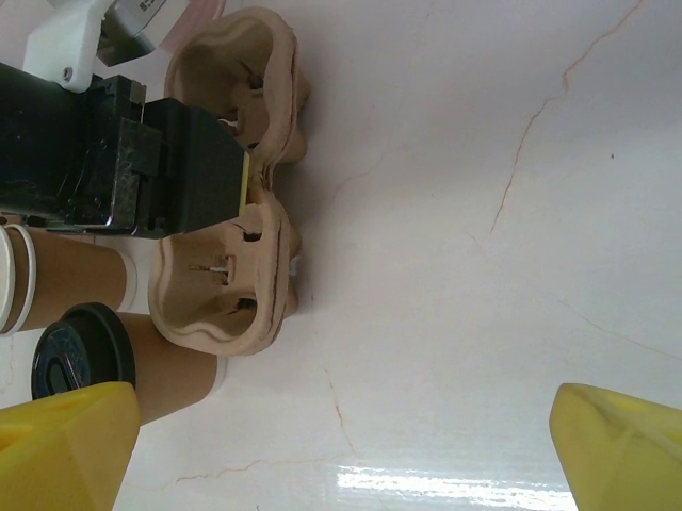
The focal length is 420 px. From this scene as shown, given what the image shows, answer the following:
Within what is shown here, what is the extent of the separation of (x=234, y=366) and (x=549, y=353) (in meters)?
0.213

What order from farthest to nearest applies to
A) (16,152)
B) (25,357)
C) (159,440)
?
(25,357), (159,440), (16,152)

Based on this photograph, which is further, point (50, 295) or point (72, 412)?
point (50, 295)

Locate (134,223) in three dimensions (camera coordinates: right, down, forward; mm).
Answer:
(-83, -13, 169)

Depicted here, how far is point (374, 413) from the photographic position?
0.817ft

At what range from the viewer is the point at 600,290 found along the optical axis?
194 millimetres

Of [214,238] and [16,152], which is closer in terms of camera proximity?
[16,152]

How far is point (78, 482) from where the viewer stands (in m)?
0.075

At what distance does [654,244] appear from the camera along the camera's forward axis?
18.4 cm

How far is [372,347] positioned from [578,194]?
0.454 ft

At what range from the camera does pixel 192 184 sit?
0.612 ft

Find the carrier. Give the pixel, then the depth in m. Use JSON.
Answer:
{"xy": [221, 284], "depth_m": 0.301}

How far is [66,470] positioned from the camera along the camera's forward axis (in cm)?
7.2

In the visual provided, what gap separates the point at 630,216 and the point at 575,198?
24mm

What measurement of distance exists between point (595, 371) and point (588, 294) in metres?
0.035

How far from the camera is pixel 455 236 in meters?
0.232

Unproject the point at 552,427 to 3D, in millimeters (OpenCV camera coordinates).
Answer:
(49, 39, 95)

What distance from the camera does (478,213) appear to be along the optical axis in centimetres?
22.6
